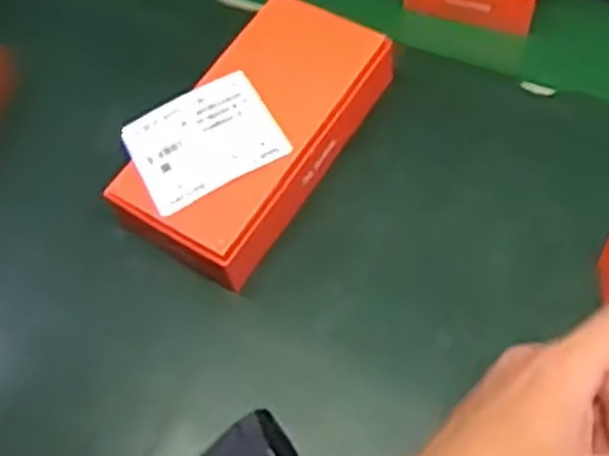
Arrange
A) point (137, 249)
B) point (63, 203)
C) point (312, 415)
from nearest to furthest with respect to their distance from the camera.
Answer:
point (312, 415)
point (137, 249)
point (63, 203)

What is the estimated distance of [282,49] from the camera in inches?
20.96

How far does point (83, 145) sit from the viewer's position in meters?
0.69

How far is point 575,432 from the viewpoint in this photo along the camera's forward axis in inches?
14.15

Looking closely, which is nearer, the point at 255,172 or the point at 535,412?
the point at 535,412

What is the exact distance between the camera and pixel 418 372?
456 mm

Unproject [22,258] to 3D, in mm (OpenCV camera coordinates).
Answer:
(-231, 23, 687)

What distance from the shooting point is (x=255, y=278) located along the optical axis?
49.5 cm

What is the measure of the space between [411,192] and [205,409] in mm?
164

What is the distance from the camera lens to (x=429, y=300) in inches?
18.28

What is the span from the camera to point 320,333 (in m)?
0.46

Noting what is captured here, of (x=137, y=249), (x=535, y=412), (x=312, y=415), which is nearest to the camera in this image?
(x=535, y=412)

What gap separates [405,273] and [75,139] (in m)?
0.34

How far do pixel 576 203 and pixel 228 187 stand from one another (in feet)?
0.66

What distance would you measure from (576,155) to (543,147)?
0.02 m

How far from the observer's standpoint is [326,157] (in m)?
0.51

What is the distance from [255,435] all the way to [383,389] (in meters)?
0.09

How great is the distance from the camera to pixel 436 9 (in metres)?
0.57

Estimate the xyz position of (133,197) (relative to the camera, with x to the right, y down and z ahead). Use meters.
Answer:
(-0.098, -0.018, 0.478)

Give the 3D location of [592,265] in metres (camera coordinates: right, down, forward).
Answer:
(0.162, 0.020, 0.467)

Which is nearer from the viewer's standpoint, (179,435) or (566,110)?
(179,435)

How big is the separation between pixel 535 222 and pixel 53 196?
1.318 ft

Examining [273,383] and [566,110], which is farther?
[566,110]
